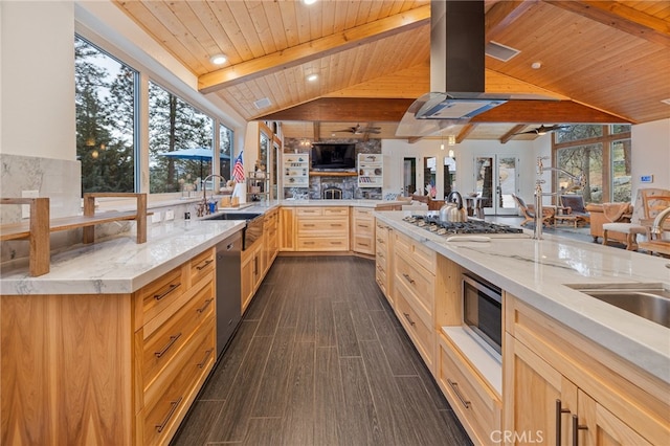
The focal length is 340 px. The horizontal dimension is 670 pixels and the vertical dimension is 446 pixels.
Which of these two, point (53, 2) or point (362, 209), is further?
point (362, 209)

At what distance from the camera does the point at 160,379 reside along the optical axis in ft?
4.35

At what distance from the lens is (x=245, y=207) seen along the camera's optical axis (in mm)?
4691

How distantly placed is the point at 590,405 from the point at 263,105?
5.49 metres

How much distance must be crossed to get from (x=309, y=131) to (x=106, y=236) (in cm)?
867

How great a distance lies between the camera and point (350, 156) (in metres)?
10.3

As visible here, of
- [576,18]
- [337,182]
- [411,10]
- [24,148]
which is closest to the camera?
[24,148]

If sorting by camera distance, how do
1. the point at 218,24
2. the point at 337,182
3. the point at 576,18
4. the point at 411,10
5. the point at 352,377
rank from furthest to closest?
the point at 337,182, the point at 576,18, the point at 411,10, the point at 218,24, the point at 352,377

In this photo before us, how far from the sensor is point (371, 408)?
1.80m

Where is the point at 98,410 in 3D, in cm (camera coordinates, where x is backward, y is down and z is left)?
(-112, 62, 78)

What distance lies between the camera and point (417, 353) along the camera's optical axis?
2404mm

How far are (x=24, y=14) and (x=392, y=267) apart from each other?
112 inches

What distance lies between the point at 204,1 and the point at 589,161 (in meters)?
11.4

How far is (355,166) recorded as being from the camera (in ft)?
34.1

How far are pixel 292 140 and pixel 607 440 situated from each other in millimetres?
10284

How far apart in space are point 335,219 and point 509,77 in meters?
4.58

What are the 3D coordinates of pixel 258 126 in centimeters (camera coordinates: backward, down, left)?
(-615, -177, 141)

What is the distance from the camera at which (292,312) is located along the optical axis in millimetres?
3227

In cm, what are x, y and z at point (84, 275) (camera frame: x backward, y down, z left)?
(-111, 17, 83)

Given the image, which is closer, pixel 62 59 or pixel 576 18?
pixel 62 59

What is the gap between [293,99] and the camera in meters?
5.97

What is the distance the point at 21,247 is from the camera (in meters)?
1.34

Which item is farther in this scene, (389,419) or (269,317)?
(269,317)
